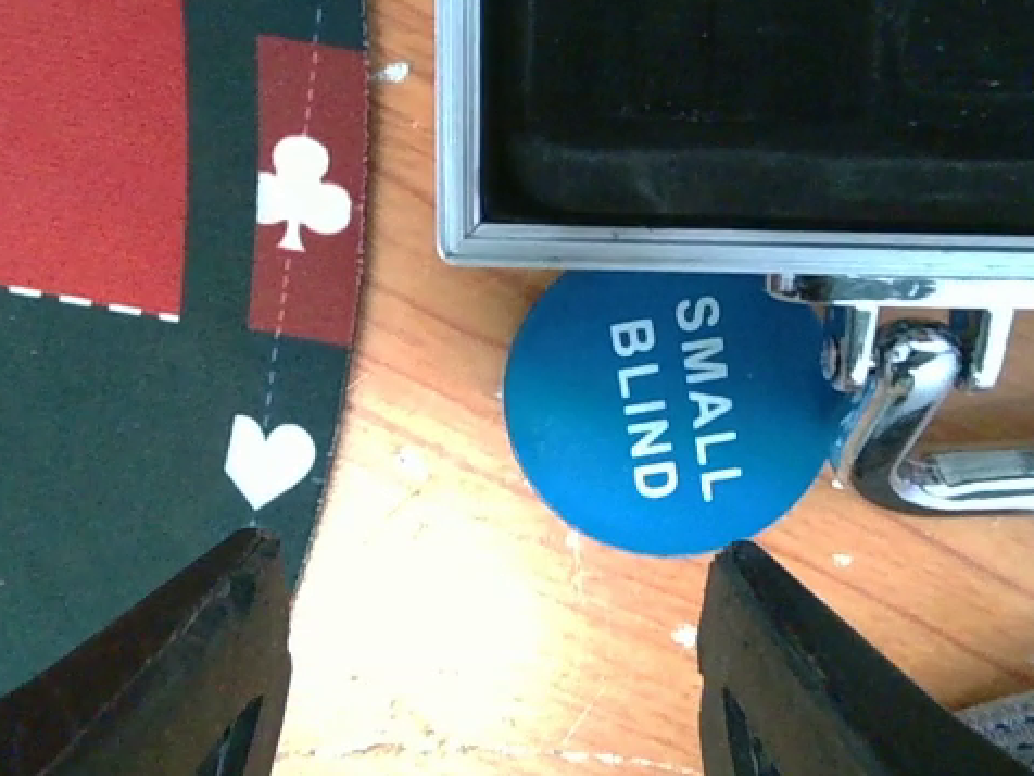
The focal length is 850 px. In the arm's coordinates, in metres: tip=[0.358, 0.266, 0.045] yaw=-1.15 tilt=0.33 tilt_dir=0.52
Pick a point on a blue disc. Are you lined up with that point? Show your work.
Blue disc: at (670, 403)
Spot straight below the gripper: (513, 468)
Offset right in the picture ≈ 0.023 m
Offset up in the picture ≈ 0.010 m
Picture right, in the arm's axes = (cos(yaw), sin(yaw)) = (cos(-1.15), sin(-1.15)) = (0.408, -0.913)
Picture up, in the arm's axes = (-sin(yaw), cos(yaw)) = (0.913, 0.408)
Move = offset right × picture right + offset up × picture up = 0.023 × (0.408, -0.913) + 0.010 × (0.913, 0.408) = (0.019, -0.017) m
Goal = tip + move = (0.358, 0.266) + (0.019, -0.017) = (0.377, 0.249) m
Distance to move = √(0.019² + (-0.017)²) = 0.025 m
Lined up (within 0.02 m)? 0.025 ≥ 0.02, so no
